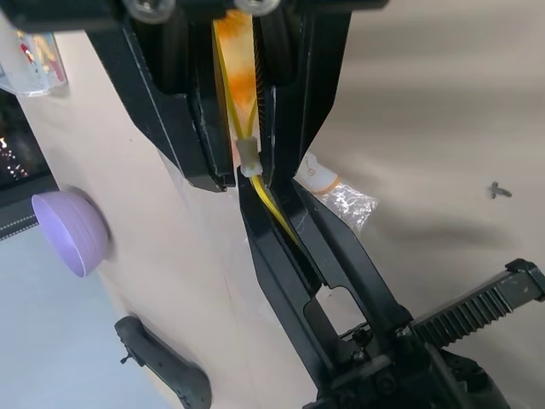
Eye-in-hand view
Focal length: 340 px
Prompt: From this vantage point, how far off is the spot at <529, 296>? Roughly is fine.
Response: 105 mm

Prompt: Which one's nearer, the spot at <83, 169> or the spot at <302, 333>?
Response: the spot at <302, 333>

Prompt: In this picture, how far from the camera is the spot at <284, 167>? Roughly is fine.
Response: 83 mm

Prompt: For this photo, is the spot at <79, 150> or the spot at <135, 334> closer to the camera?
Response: the spot at <79, 150>

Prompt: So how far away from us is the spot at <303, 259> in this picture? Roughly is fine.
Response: 118 mm

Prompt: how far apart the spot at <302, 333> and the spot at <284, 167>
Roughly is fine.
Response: 61 mm

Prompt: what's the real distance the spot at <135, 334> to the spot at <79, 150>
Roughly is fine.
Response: 297 mm

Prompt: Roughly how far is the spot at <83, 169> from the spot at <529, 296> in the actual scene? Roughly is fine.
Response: 460 mm

